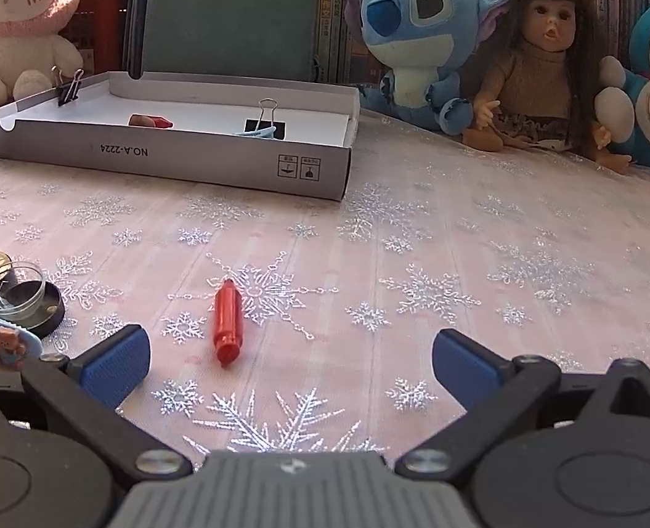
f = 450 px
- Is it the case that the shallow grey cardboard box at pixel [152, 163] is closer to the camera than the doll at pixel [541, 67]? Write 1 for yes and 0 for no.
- 1
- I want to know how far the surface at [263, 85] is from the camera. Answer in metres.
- Somewhere near 0.467 metres.
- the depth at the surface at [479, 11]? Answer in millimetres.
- 404 millimetres, roughly.
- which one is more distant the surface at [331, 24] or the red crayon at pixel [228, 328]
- Looks like the surface at [331, 24].
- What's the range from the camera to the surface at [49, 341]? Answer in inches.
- Its depth is about 6.2 inches.
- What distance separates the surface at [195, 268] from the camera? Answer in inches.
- About 8.4 inches from the camera.
